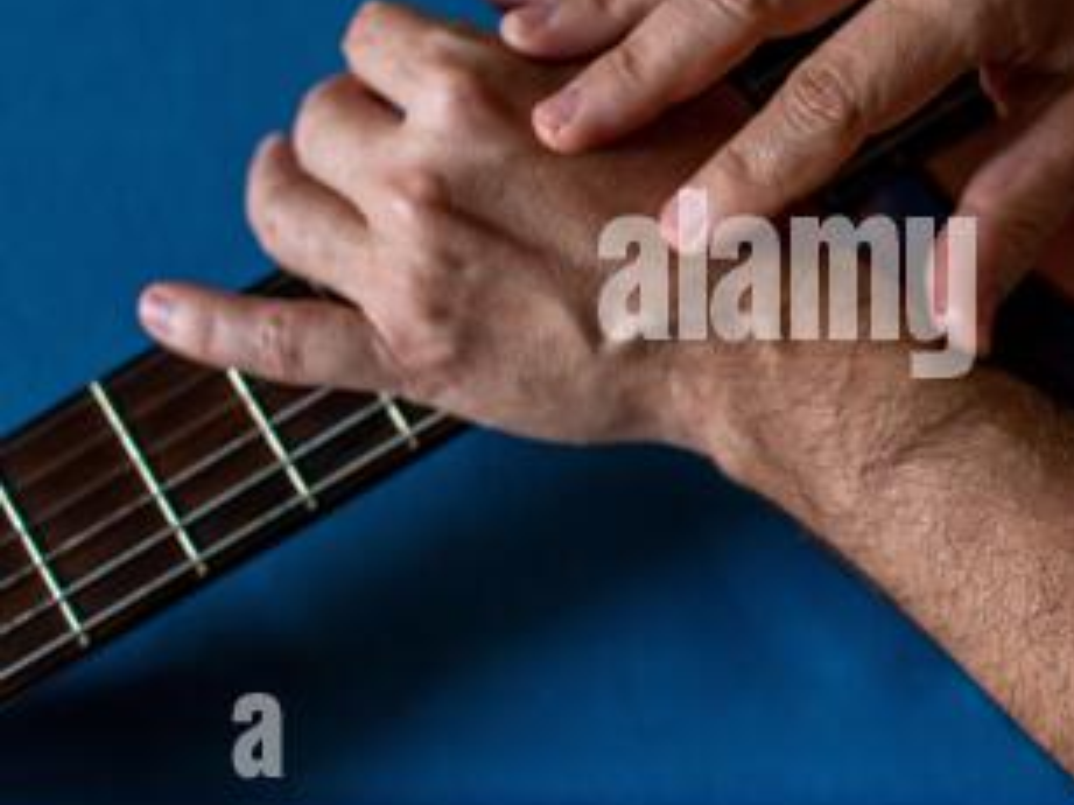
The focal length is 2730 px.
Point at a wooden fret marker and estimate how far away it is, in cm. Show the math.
Position in the image: (148, 474)
Edge pixels: (92, 383), (204, 572)
Size in the image = √((204 - 92)² + (572 - 383)²) = 220 px
True size ≈ 5.2 cm
Depth = focal length × true size / size in the image = 2730 × 5.2 / 220 = 64.5 cm
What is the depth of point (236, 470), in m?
0.645
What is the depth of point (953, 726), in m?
0.731
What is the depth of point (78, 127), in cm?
75.7
